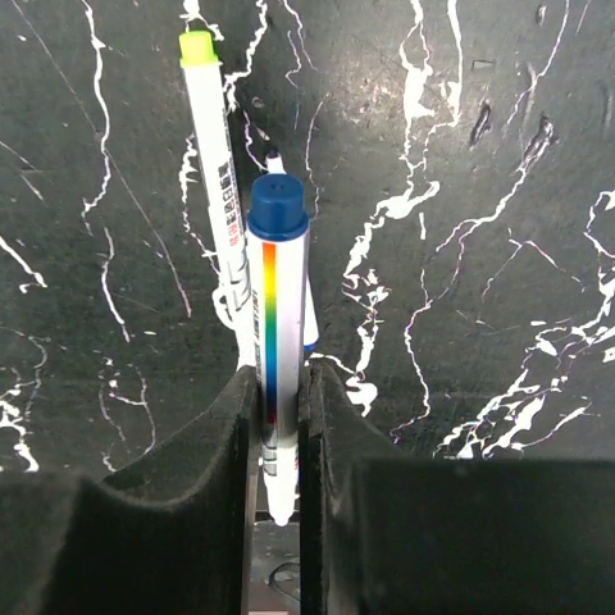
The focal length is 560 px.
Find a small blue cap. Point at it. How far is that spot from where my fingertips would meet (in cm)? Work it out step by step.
Where the fingertips would meet: pixel (283, 377), depth ≈ 14.9 cm
Small blue cap: pixel (278, 223), depth ≈ 9.5 cm
Ahead = object depth − fingertip depth = 9.5 − 14.9 = -5.4 cm
Right of the fingertips ≈ 0.2 cm
Down from the fingertips ≈ -3.2 cm
Total distance = √(ahead² + right² + down²) = √((-5.4)² + 0.2² + (-3.2)²) = 6.3 cm
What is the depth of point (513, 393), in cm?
26.4
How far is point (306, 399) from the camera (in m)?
0.117
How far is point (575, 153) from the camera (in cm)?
18.6
